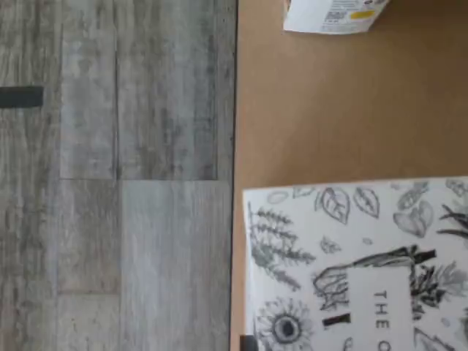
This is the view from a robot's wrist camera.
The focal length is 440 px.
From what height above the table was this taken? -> 30.4 centimeters.
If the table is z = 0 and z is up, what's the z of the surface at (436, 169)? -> 0.0 centimeters.
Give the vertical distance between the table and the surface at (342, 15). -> 3.5 centimeters.
